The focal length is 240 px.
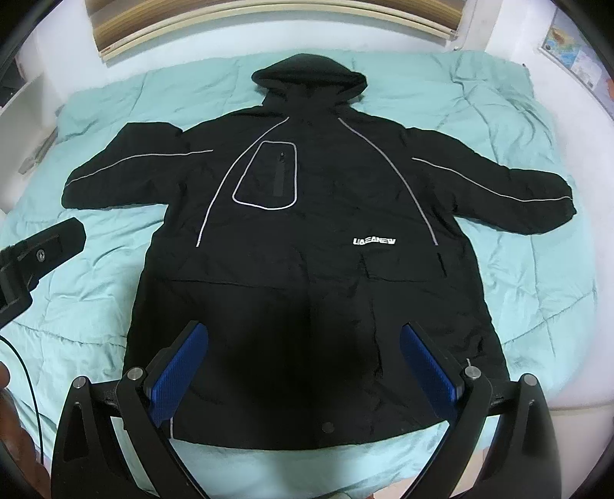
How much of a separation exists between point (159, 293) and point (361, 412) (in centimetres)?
30.3

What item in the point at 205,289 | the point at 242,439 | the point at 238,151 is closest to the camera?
the point at 242,439

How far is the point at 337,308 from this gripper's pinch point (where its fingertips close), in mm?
179

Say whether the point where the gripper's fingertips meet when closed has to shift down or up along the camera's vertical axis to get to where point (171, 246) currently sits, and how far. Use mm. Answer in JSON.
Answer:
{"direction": "up", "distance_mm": 56}

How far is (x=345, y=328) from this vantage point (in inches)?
11.40

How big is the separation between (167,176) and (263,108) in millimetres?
285

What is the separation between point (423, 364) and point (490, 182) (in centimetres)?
54.5

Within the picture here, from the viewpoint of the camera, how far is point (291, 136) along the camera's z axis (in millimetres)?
452

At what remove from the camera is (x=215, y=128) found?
0.445 m

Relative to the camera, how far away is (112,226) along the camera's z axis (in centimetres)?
33.8

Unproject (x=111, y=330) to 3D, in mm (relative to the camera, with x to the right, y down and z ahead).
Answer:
(-308, 113, 267)

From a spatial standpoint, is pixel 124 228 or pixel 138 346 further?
pixel 124 228

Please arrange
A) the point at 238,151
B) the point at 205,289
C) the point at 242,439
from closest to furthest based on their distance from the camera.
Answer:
the point at 242,439
the point at 205,289
the point at 238,151

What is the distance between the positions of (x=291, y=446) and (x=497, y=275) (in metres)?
0.466

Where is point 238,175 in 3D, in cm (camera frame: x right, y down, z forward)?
(-12.3, -15.1, 39.4)

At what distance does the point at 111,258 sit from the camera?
1.027 ft

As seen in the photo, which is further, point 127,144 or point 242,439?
point 127,144

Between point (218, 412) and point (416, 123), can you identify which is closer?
point (218, 412)

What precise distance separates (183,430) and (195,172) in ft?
1.357

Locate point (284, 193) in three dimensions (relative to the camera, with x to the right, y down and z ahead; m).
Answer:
(-0.037, -0.111, 0.386)

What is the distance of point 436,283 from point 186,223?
40.2 centimetres

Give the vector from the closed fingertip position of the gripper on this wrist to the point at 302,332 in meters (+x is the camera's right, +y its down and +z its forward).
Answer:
(-0.007, 0.054, 0.155)

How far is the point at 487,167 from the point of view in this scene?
41.9 cm

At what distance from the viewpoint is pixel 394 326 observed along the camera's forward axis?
0.293 m

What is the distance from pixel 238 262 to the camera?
320mm

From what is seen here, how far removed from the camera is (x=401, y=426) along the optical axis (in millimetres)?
217

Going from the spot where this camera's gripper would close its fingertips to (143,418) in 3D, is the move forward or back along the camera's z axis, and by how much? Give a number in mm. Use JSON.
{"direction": "back", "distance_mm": 84}
